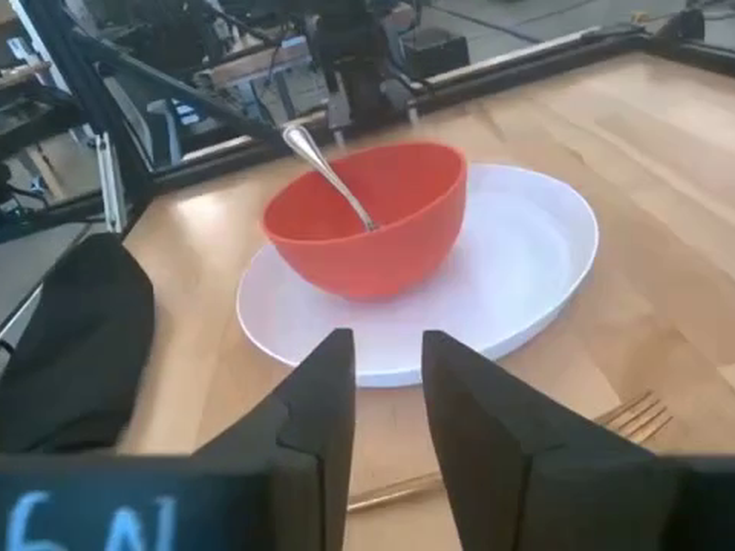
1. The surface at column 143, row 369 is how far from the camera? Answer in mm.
374 mm.
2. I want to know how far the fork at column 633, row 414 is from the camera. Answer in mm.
244 mm.
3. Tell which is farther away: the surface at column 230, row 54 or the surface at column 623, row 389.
The surface at column 230, row 54.
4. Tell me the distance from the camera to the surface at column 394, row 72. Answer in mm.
690 mm.
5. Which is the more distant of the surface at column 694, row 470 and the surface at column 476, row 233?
The surface at column 476, row 233.
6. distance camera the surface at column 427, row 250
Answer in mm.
318 mm.
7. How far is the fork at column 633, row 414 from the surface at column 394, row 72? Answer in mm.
572 mm.
